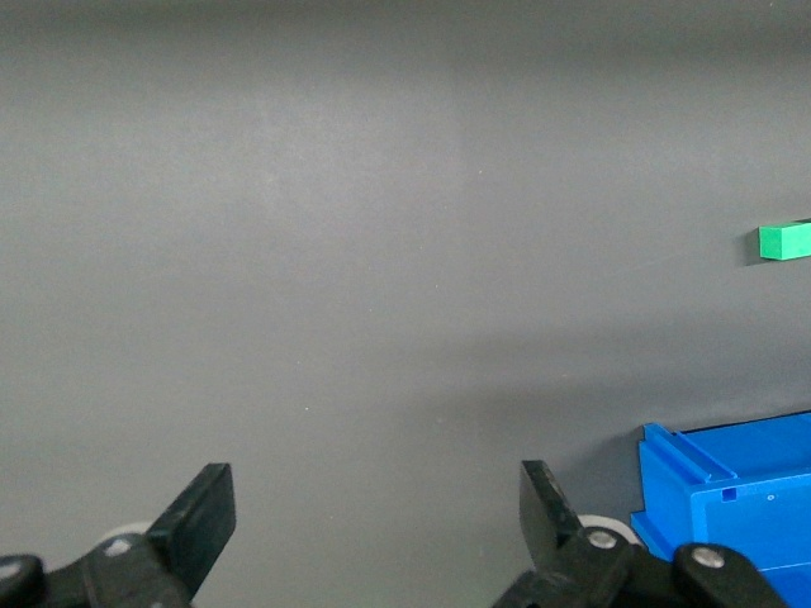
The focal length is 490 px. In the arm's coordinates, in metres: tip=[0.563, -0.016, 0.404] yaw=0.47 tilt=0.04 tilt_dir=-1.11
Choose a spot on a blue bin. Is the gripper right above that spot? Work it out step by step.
Blue bin: at (730, 487)
Where the gripper would land: (401, 316)
Offset right in the image ≈ 0.305 m
Offset up in the image ≈ -0.145 m
Image right, in the arm's axes = (cos(yaw), sin(yaw)) = (cos(0.47), sin(0.47)) = (0.892, 0.453)
Image up, in the arm's axes = (-sin(yaw), cos(yaw)) = (-0.453, 0.892)
Move = offset right * image right + offset up * image up = 0.305 * (0.892, 0.453) + (-0.145) * (-0.453, 0.892) = (0.338, 0.009) m
Target = tip + move = (0.563, -0.016) + (0.338, 0.009) = (0.901, -0.007) m
Distance to move = sqrt(0.338^2 + 0.009^2) = 0.338 m
Lined up (within 0.02 m)? 0.338 >= 0.02, so no
